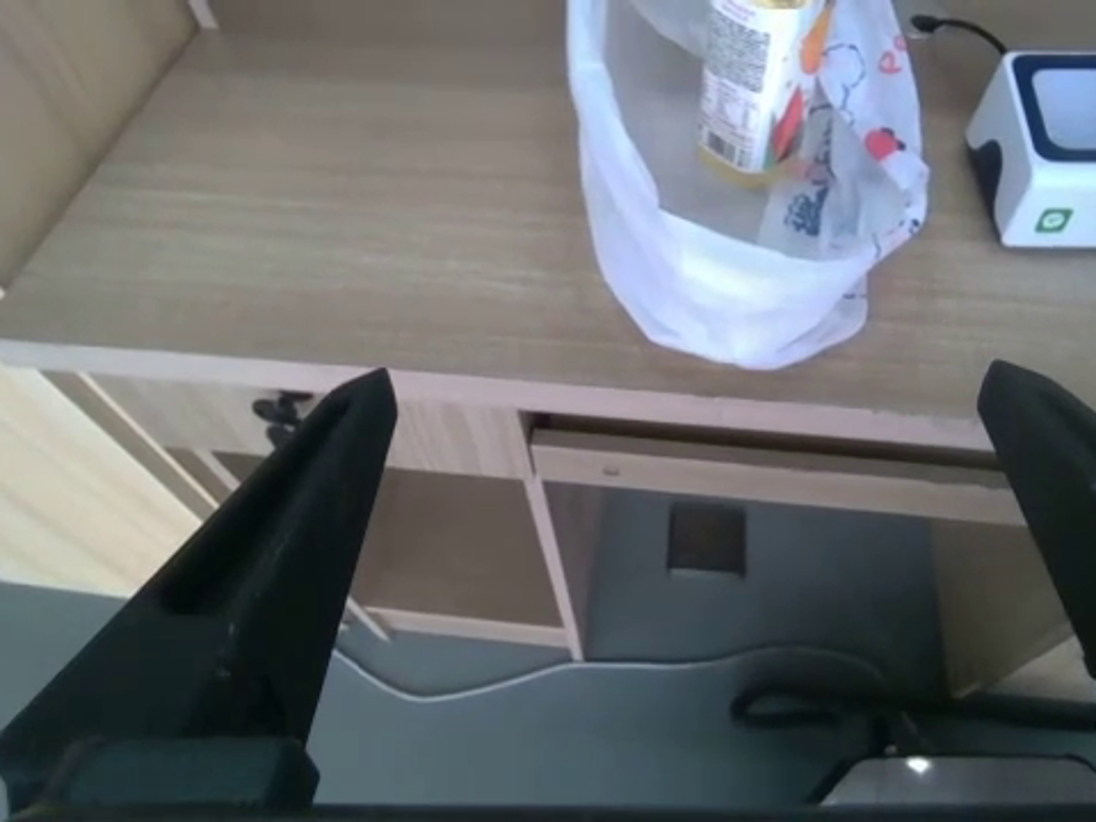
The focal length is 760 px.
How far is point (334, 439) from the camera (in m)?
0.109
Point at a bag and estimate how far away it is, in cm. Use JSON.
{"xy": [734, 263], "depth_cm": 34.6}
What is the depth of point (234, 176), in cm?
51.9
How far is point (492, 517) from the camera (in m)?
1.026
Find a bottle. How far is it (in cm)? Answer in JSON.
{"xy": [768, 33], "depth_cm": 41.3}
